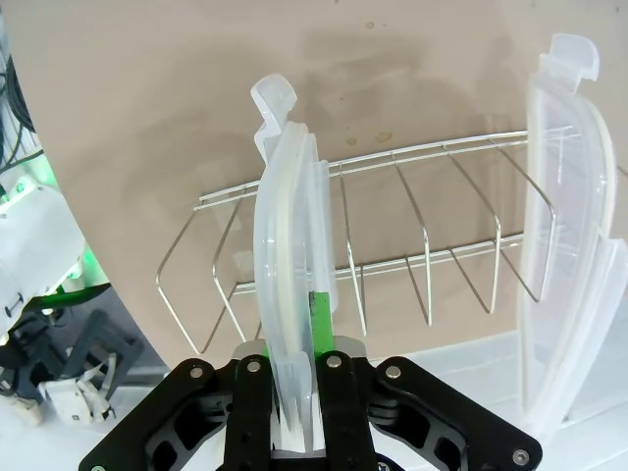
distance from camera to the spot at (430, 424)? 8.7 cm
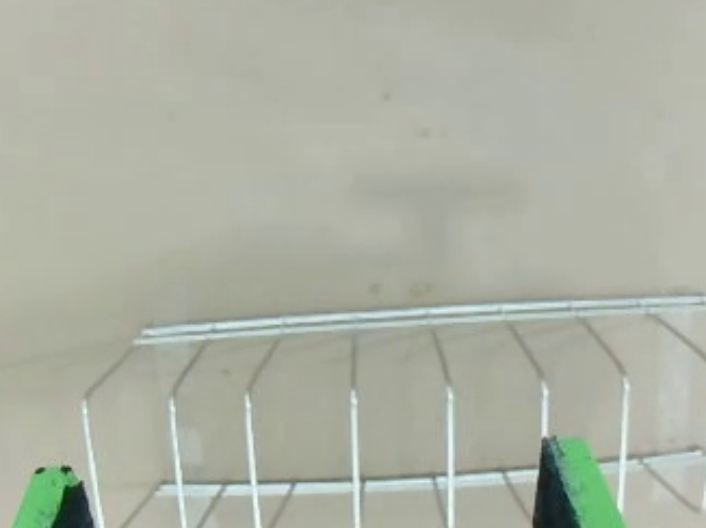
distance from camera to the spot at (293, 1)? 38.5 cm
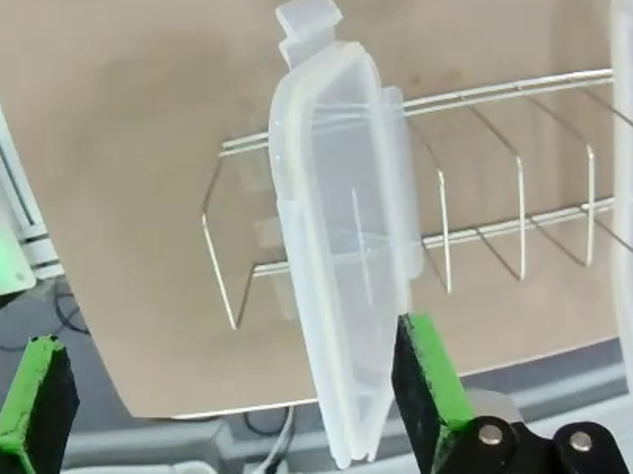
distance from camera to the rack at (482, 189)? 35.9 cm
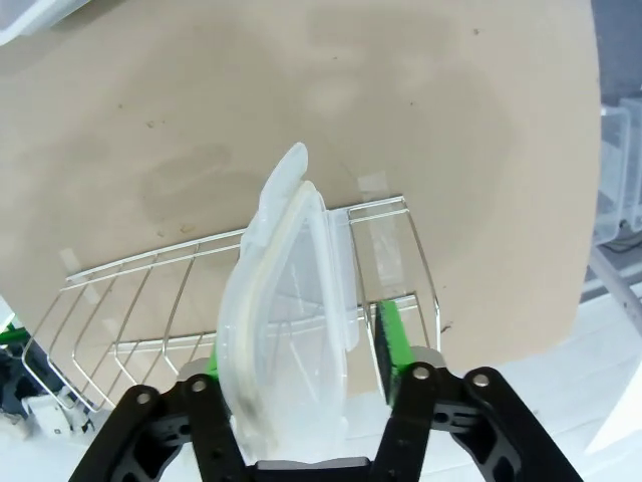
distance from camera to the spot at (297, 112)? 20.3 cm
